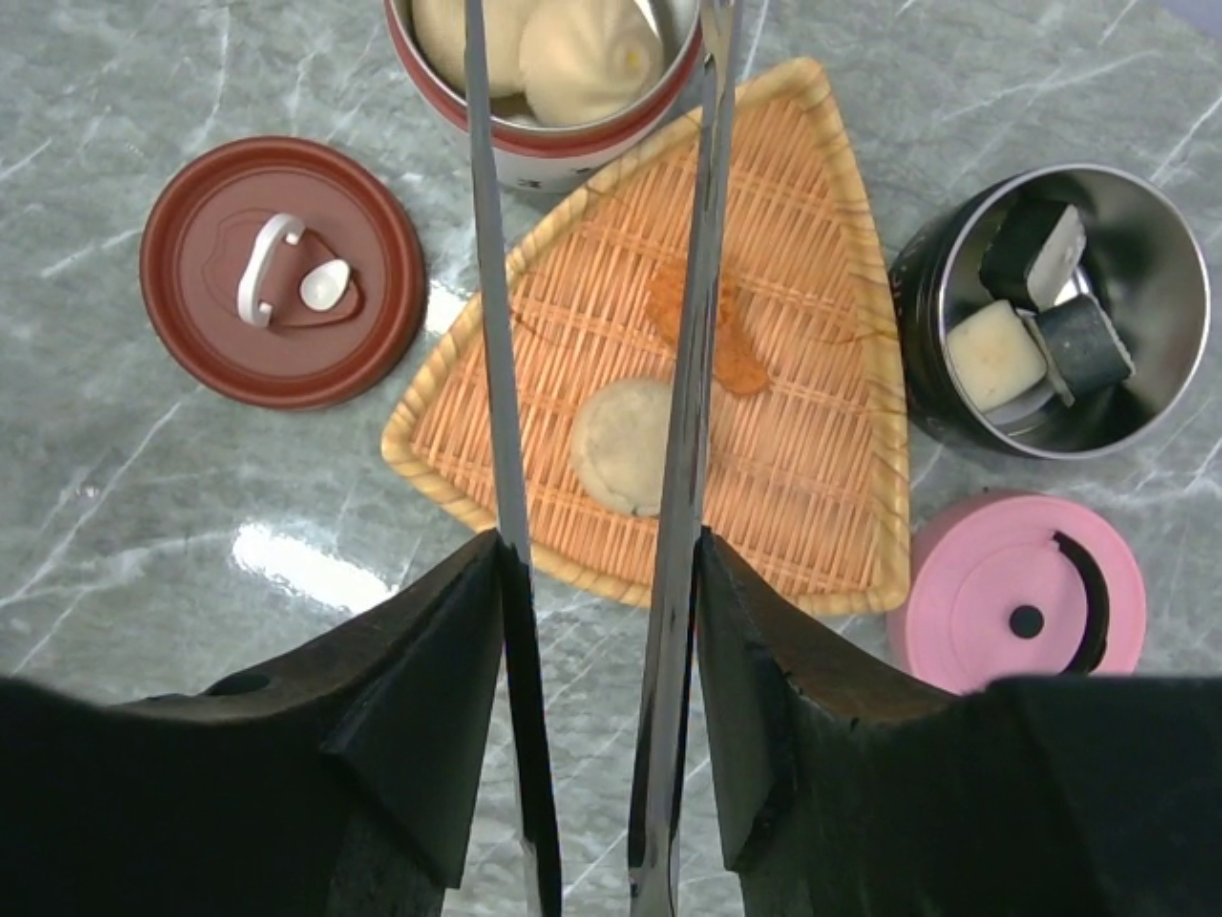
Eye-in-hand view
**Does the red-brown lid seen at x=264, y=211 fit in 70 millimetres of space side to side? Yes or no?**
no

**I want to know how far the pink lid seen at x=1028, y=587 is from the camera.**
approx. 355 millimetres

